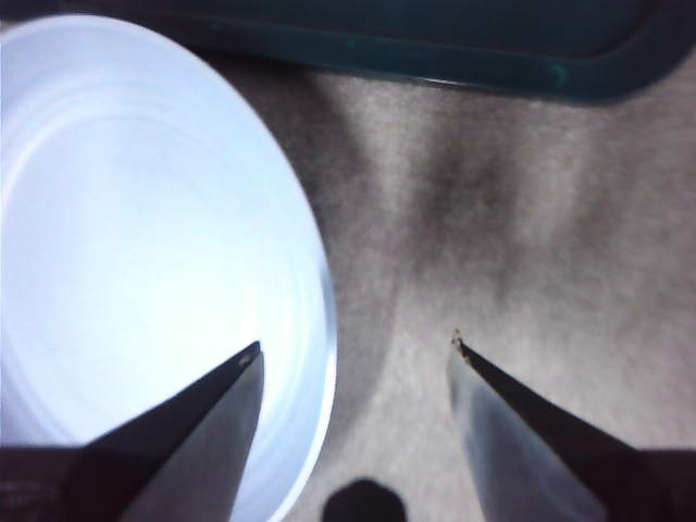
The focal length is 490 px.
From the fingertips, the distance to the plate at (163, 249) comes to 9.5 cm.
